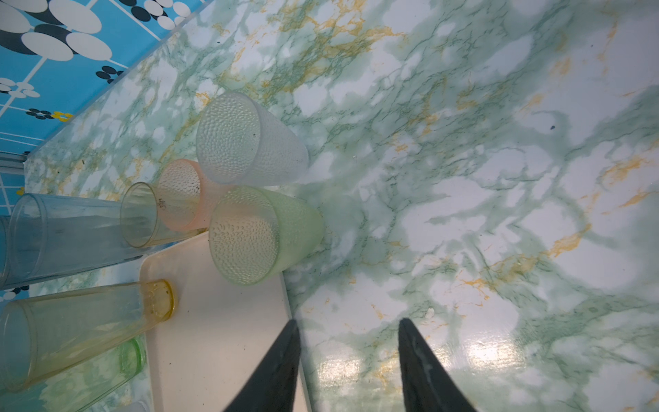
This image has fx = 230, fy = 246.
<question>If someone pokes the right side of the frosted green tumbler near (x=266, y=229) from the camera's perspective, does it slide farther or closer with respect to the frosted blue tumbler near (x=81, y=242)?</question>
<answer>closer</answer>
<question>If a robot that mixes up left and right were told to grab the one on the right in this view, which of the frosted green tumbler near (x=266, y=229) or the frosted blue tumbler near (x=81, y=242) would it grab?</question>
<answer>the frosted blue tumbler</answer>
